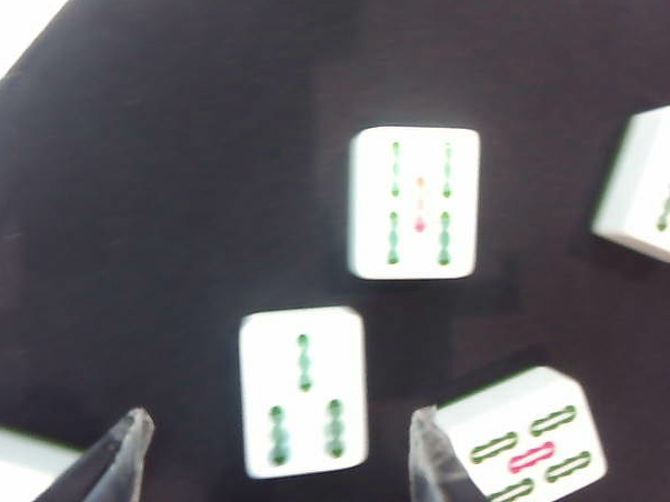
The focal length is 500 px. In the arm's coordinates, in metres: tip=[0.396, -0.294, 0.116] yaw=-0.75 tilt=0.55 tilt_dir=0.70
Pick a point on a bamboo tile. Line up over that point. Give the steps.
Bamboo tile: at (305, 390)
Where the gripper would land: (278, 376)
Gap right in the picture ≈ 0.008 m
Gap up in the picture ≈ -0.004 m
Picture right, in the arm's axes = (cos(yaw), sin(yaw)) = (cos(-0.75), sin(-0.75)) = (0.732, -0.682)
Picture up, in the arm's axes = (-sin(yaw), cos(yaw)) = (0.682, 0.732)
Move = gap right × picture right + gap up × picture up = 0.008 × (0.732, -0.682) + (-0.004) × (0.682, 0.732) = (0.003, -0.008) m
Target = tip + move = (0.396, -0.294) + (0.003, -0.008) = (0.399, -0.302) m
Distance to move = √(0.003² + (-0.008)²) = 0.009 m
Already lined up (within 0.02 m)? 0.009 < 0.02, so yes
